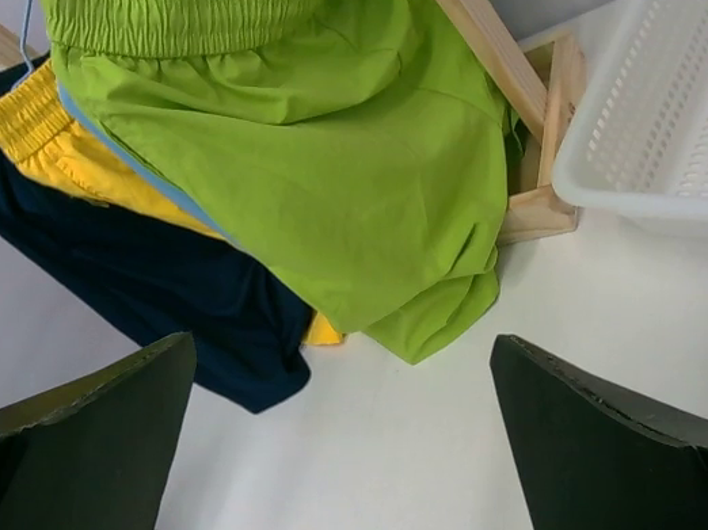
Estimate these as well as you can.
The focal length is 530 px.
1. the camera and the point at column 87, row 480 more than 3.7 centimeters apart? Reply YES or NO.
YES
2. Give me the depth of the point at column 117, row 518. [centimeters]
I'd estimate 9.6 centimeters.
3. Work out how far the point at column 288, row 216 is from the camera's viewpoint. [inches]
The camera is 15.2 inches from the point at column 288, row 216.
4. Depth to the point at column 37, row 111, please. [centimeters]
That's 46.5 centimeters.
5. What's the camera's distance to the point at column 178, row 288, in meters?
It's roughly 0.604 meters from the lens.
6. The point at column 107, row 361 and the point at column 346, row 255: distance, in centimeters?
My estimate is 64.5 centimeters.
